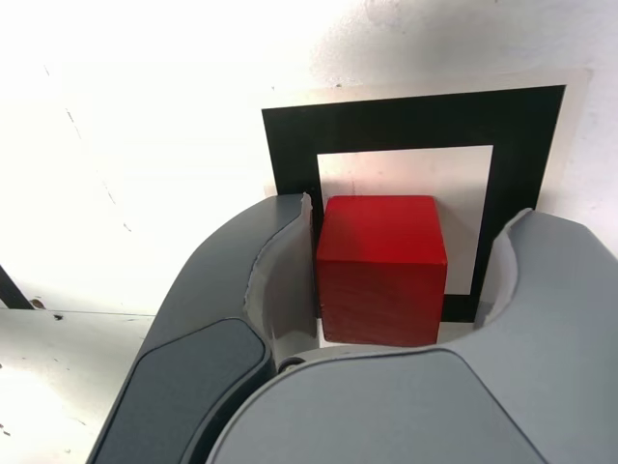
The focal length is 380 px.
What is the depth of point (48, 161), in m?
0.163
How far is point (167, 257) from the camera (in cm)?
18.4
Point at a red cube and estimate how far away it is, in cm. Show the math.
Pixel: (380, 248)
Edge pixels: (317, 271), (446, 271)
Apparent size = 446 - 317 = 129 px
Real size ≈ 3.9 cm
Depth = focal length * real size / apparent size = 380 * 3.9 / 129 = 11.5 cm
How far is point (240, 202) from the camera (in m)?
0.158
